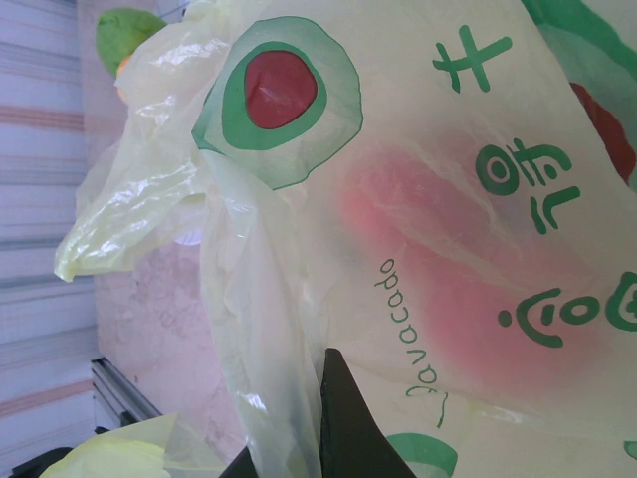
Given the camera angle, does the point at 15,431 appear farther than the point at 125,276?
Yes

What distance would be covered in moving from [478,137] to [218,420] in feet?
1.17

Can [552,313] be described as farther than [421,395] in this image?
No

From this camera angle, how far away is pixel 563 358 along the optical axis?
155mm

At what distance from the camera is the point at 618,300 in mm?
141

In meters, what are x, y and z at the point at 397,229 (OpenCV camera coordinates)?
(0.042, -0.004, 0.201)

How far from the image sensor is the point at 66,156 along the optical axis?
0.72m

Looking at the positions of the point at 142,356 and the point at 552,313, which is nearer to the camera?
the point at 552,313

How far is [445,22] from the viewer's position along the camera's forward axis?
0.17m

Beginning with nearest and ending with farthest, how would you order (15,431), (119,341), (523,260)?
1. (523,260)
2. (119,341)
3. (15,431)

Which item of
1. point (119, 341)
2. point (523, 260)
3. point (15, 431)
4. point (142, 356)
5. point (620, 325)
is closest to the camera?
point (620, 325)

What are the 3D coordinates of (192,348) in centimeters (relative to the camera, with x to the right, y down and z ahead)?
(-13.3, 12.0, 42.2)

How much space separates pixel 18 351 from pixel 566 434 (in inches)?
33.57

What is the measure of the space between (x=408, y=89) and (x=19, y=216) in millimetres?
759

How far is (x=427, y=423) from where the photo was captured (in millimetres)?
202

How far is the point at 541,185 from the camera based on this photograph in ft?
0.51

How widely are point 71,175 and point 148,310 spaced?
0.39m

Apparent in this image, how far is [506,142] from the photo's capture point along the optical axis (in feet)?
0.54

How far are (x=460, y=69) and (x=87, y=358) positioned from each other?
85.7cm

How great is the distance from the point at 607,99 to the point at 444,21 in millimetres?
74

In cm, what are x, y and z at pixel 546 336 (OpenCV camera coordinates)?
(9.4, 4.1, 15.9)

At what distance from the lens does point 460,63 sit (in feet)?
0.56

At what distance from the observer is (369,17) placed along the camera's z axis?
0.18 metres
